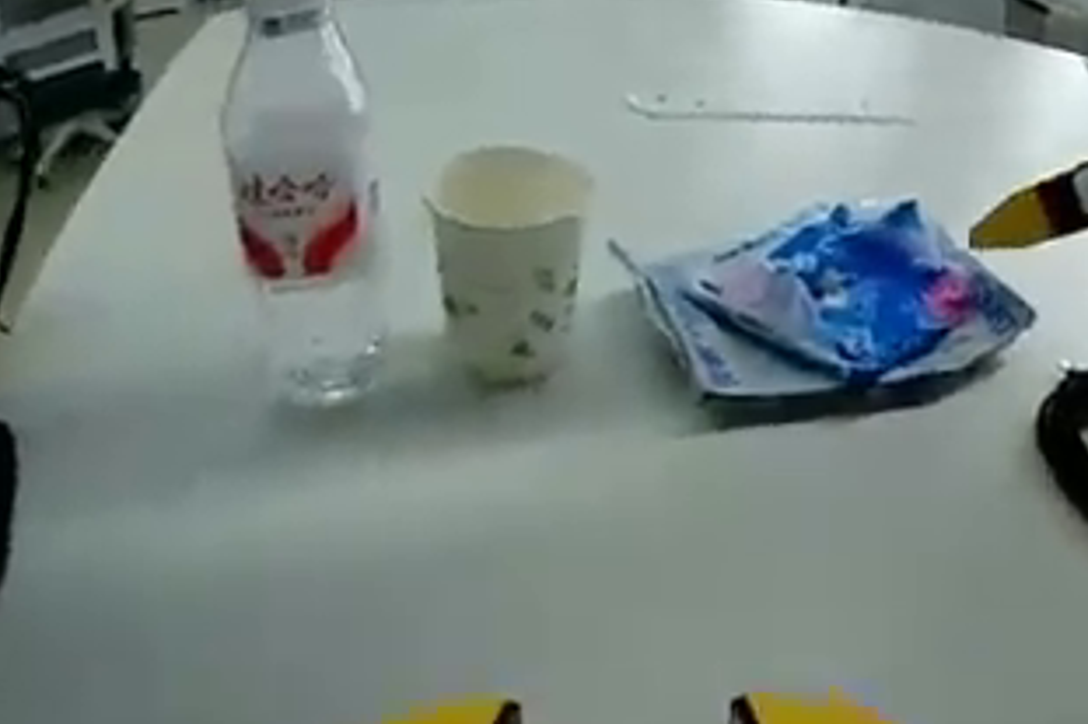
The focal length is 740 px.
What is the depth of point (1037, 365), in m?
0.36
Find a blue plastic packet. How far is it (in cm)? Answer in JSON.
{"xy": [851, 288], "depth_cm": 35.7}
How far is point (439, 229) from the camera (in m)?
0.26
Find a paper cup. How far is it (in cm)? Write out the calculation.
Location: (502, 334)
Edge pixels: (509, 148), (509, 382)
Size in pixels = 382 - 148 = 234 px
Physical size ≈ 10.0 cm
Depth = focal length * physical size / size in pixels = 740 * 10.0 / 234 = 31.6 cm
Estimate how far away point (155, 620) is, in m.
0.20
